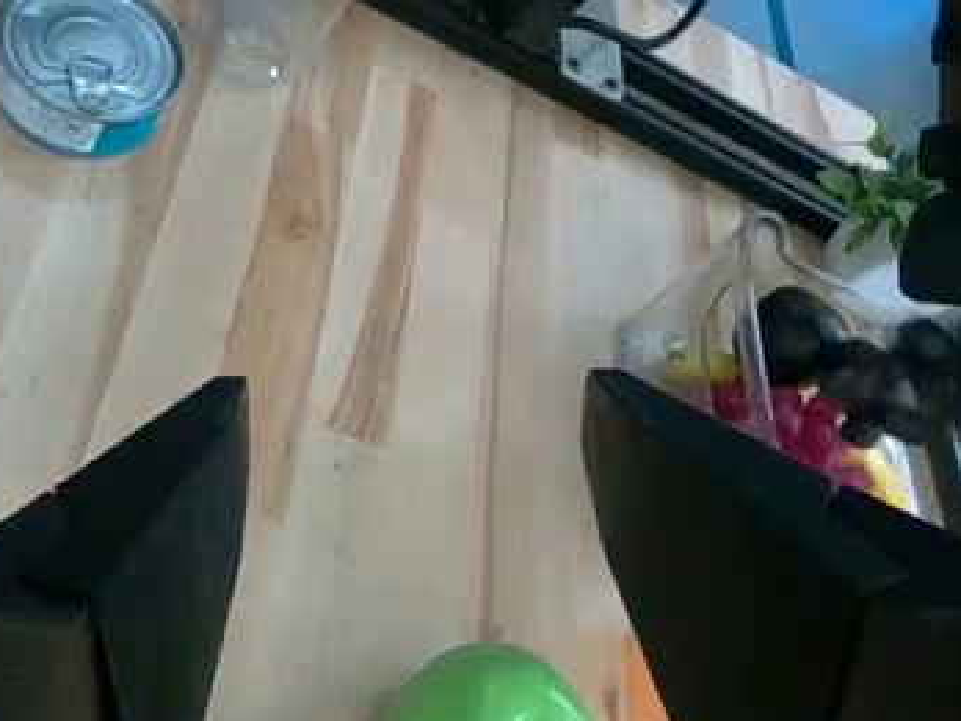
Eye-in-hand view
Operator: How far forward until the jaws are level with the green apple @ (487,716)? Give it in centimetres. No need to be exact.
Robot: It's 14 centimetres.
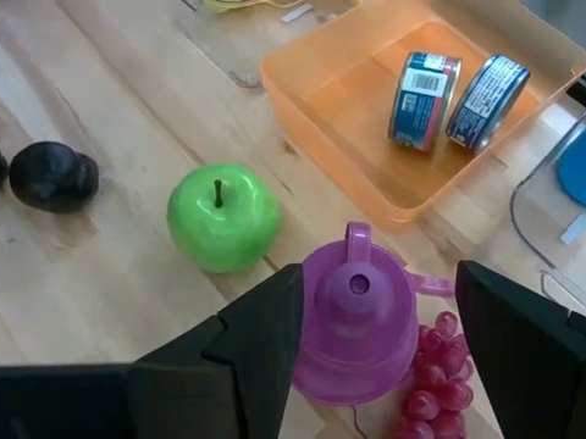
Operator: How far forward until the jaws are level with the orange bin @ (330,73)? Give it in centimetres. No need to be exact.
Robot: It's 33 centimetres.
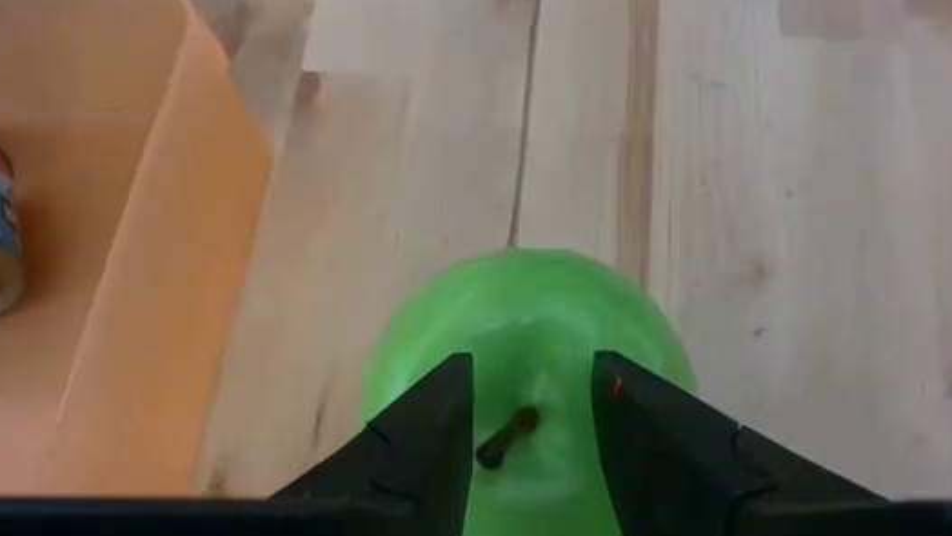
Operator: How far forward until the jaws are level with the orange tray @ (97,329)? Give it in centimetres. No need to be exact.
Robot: It's 2 centimetres.
